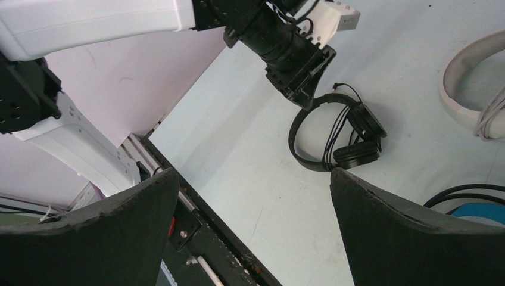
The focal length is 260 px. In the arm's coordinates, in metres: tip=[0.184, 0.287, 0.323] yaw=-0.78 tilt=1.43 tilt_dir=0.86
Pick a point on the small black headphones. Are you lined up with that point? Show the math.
Small black headphones: at (355, 155)
Spot straight below the gripper: (346, 247)
Offset right in the image ≈ 0.044 m
Offset up in the image ≈ 0.120 m
Image right, in the arm's axes = (cos(yaw), sin(yaw)) = (cos(-0.78), sin(-0.78)) = (0.711, -0.703)
Image up, in the arm's axes = (-sin(yaw), cos(yaw)) = (0.703, 0.711)
Move = offset right * image right + offset up * image up = 0.044 * (0.711, -0.703) + 0.120 * (0.703, 0.711) = (0.116, 0.054) m
Goal = tip + move = (0.184, 0.287) + (0.116, 0.054) = (0.300, 0.341) m
Length of the move = sqrt(0.116^2 + 0.054^2) = 0.128 m
Lined up (within 0.02 m)? 0.128 >= 0.02, so no
